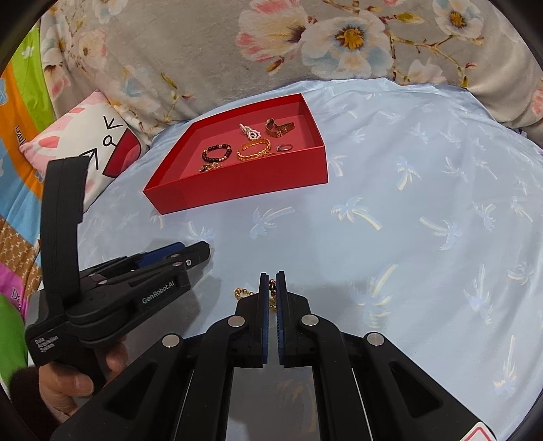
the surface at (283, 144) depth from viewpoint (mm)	322
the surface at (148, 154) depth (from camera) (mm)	463
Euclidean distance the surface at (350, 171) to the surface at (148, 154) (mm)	495
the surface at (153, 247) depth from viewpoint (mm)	239
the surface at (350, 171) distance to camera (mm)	242
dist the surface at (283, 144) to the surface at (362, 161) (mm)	133
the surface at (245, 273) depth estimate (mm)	185
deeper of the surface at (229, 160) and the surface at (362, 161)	surface at (229, 160)
